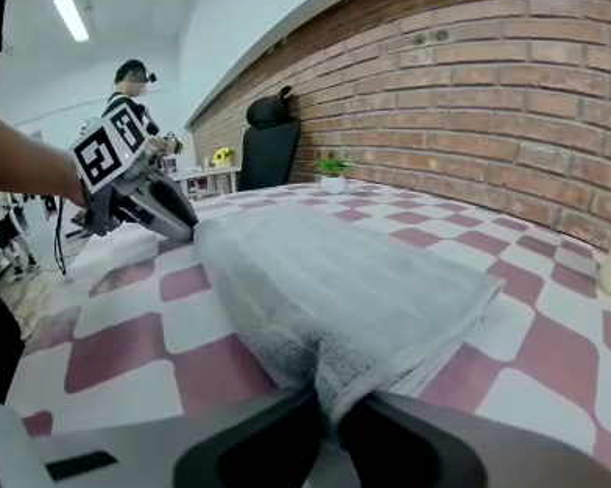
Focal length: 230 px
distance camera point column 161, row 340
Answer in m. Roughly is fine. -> About 0.16 m.
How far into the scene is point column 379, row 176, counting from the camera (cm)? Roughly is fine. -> About 77 cm.
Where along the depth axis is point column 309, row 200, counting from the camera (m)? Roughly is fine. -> About 0.55 m.
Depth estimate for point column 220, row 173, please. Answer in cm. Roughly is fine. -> About 182 cm.
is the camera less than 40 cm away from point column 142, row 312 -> Yes.
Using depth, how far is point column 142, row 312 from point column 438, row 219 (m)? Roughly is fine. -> About 0.46 m.
